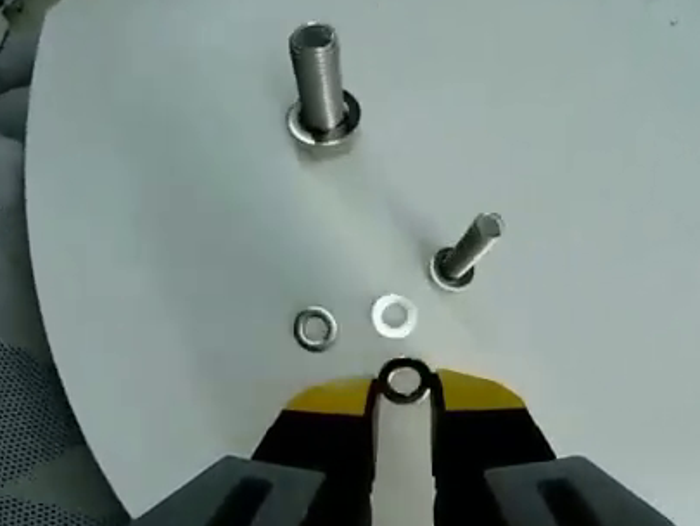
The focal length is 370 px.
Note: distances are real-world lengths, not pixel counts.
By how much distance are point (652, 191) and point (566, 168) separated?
6.7 centimetres

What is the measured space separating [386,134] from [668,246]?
181 mm

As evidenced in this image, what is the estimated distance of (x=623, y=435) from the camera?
0.13 metres

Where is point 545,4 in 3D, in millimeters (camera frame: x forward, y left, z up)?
(208, -155, 205)

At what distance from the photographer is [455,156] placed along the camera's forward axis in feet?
0.58

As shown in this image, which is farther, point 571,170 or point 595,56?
point 595,56

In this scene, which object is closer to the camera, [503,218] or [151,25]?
[503,218]

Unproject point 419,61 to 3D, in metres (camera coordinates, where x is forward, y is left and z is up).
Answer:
(0.194, -0.040, 0.121)

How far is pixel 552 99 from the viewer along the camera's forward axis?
0.601 feet

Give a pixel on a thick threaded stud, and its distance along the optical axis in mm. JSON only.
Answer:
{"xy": [320, 83], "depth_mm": 136}

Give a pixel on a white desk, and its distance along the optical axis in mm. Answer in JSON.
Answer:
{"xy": [642, 57], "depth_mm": 192}

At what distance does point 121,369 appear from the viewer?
0.520ft

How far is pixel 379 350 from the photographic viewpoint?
0.16 meters

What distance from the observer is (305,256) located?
6.61 inches

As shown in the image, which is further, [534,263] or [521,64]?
[521,64]

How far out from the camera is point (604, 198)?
0.17 metres

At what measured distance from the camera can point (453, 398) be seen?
9.2 cm

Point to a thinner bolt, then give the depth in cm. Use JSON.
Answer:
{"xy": [467, 248], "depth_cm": 12.5}

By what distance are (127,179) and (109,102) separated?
0.254ft

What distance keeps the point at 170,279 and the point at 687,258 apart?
0.29 metres

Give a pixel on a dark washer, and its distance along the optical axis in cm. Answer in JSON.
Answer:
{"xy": [405, 381], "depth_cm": 13.3}
